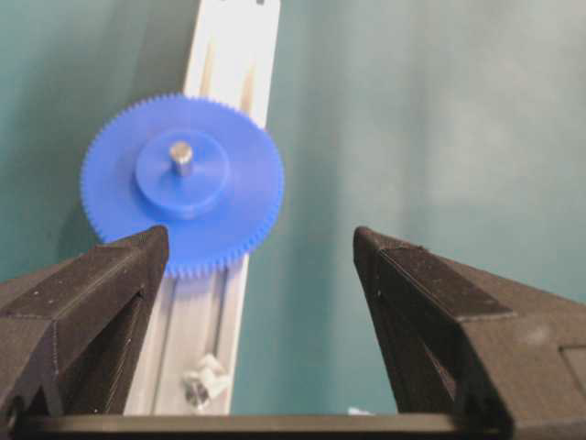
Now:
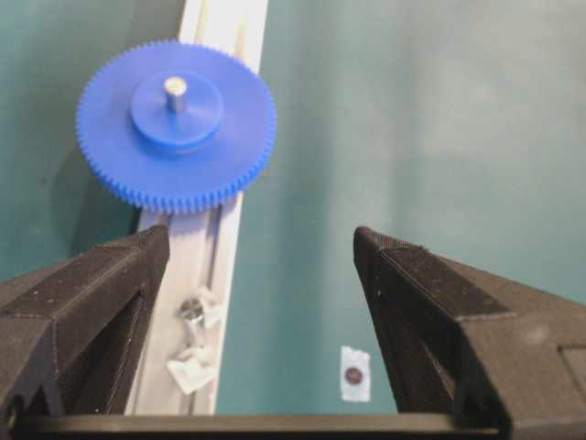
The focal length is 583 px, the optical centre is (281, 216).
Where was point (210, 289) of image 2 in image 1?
[216, 356]
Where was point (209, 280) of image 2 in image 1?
[215, 346]
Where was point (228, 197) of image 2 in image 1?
[234, 260]
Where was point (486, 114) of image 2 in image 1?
[499, 160]
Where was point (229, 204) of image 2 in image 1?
[235, 267]
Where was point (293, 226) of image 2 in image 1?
[301, 284]
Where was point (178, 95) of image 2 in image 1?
[183, 162]
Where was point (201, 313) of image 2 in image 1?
[207, 396]
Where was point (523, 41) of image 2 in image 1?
[537, 80]
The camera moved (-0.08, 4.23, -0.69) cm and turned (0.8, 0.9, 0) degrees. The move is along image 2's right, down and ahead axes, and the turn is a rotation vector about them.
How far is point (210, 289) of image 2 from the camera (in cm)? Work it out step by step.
Match in image 1: (216, 356)
Lens distortion: small
Without the rotation = (216, 356) rotated by (-0.8, -0.9, 0) degrees = (206, 365)
Shift in y = 365 − 289 = 76 px
Pixels from centre = 365 − 216 = 149 px
Depth = (focal length × move down − pixels from centre × move ahead) / shift = (583 × 4.23 − 149 × (-0.69)) / 76 = (2466.09 − (-102.81)) / 76 = 2568.9 / 76 = 33.8 cm
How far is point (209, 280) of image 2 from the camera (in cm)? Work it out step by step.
Match in image 1: (215, 346)
Lens distortion: small
Without the rotation = (215, 346) rotated by (-0.8, -0.9, 0) degrees = (205, 355)
Shift in y = 355 − 280 = 75 px
Pixels from centre = 355 − 216 = 139 px
Depth = (focal length × move down − pixels from centre × move ahead) / shift = (583 × 4.23 − 139 × (-0.69)) / 75 = (2466.09 − (-95.91)) / 75 = 2562 / 75 = 34.2 cm
